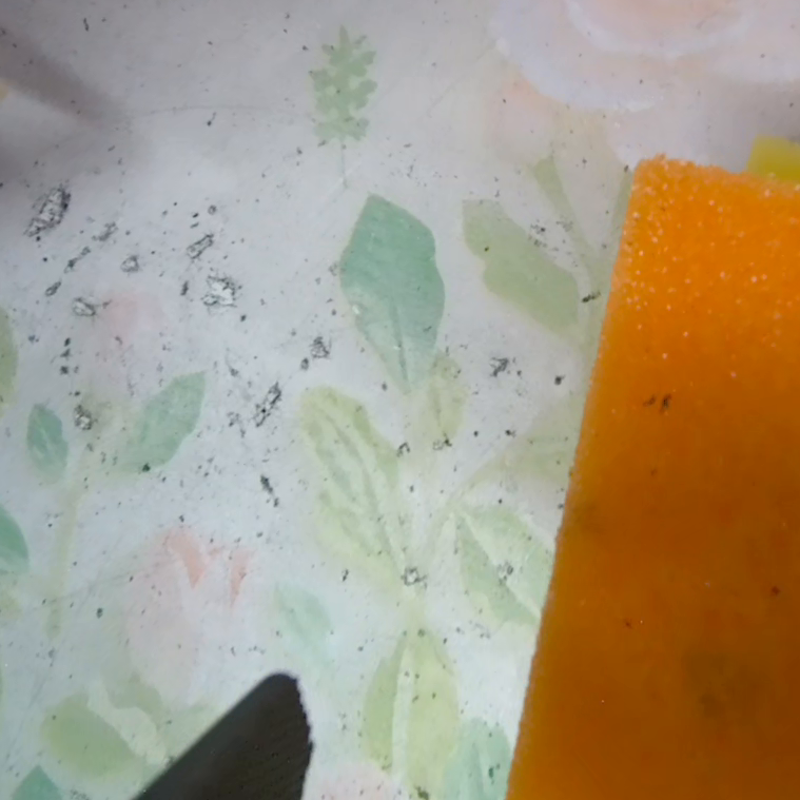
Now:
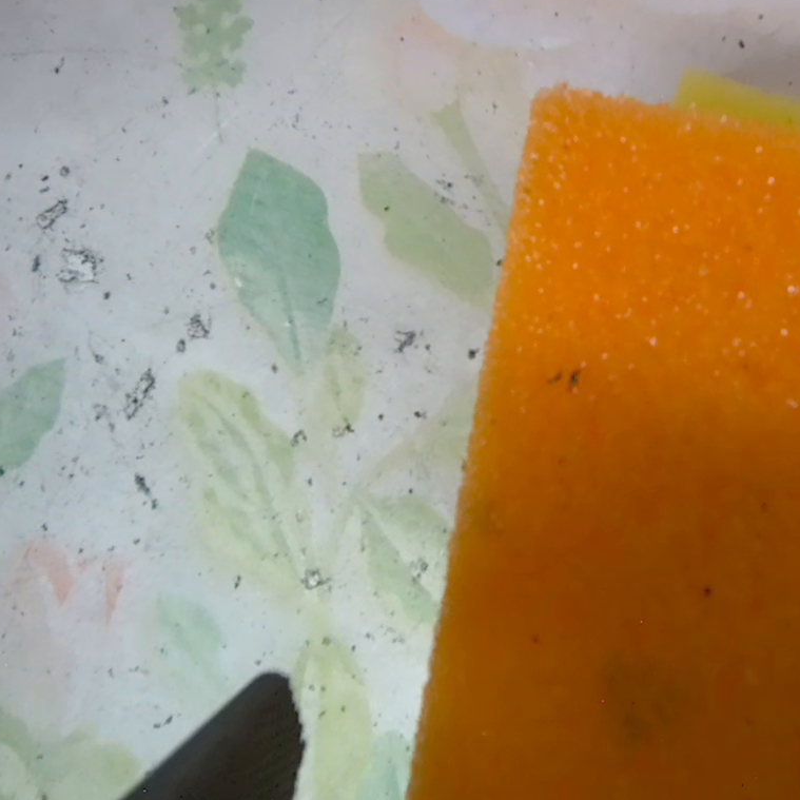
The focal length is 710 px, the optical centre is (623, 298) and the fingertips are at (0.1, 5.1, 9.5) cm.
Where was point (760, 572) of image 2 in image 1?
out of view
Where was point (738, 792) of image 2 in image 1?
out of view
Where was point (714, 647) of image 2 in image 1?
[781, 639]
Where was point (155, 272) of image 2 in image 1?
[285, 299]
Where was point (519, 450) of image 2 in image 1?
[617, 461]
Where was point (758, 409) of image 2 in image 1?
out of view
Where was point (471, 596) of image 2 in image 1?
[575, 584]
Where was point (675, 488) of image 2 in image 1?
[749, 500]
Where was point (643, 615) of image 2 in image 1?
[721, 608]
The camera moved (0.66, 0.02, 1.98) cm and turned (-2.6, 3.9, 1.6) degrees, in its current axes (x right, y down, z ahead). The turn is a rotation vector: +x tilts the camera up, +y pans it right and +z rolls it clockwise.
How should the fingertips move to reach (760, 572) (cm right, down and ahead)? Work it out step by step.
Same point in image 1: out of view, so can't triangulate
Estimated depth ≈ 9.7 cm
Right of the camera ≈ 1.9 cm
Down from the camera ≈ 3.5 cm
From the fingertips = (right, down, depth) - fingertips = (1.9, 3.5, 9.7) - (0.1, 5.1, 9.5) = (1.8, -1.6, 0.2) cm
Between the fingers? maybe
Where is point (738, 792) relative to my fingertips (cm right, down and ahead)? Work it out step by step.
Same point in image 1: out of view, so can't triangulate
Estimated depth ≈ 9.5 cm
Right of the camera ≈ 1.5 cm
Down from the camera ≈ 6.1 cm
From the fingertips = (right, down, depth) - fingertips = (1.5, 6.1, 9.5) - (0.1, 5.1, 9.5) = (1.4, 1.0, 0.0) cm
Between the fingers? yes
